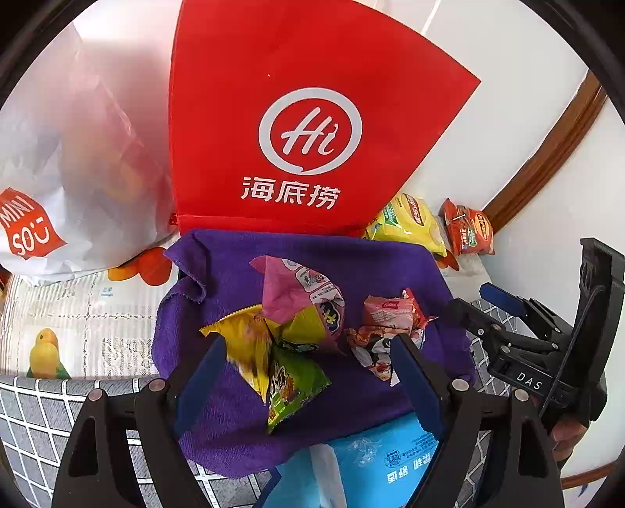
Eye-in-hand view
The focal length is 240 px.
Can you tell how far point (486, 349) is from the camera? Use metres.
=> 0.124 metres.
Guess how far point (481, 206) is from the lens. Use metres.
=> 0.499 metres.
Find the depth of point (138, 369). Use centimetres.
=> 16.7 centimetres.
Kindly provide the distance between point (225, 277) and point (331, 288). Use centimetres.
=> 12.4 centimetres.
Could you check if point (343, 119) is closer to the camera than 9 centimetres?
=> Nope.
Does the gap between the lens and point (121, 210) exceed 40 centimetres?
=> Nope.
